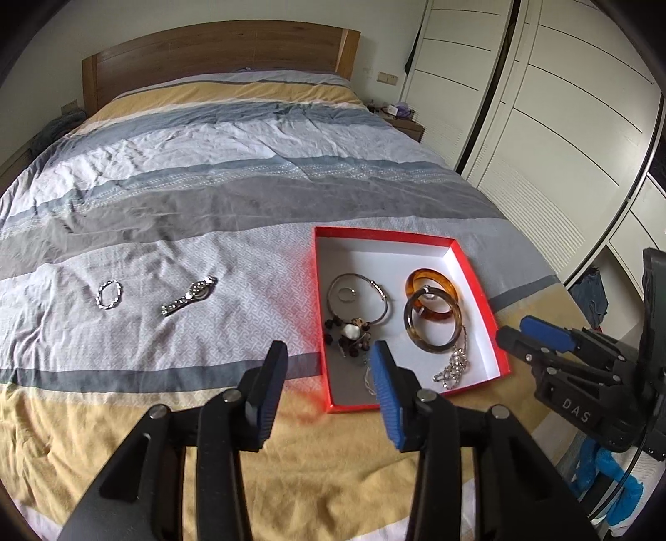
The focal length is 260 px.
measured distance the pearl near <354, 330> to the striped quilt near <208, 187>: 35 centimetres.
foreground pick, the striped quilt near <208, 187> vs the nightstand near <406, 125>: The striped quilt.
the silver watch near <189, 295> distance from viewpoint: 25 centimetres.
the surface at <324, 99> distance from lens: 105 centimetres.
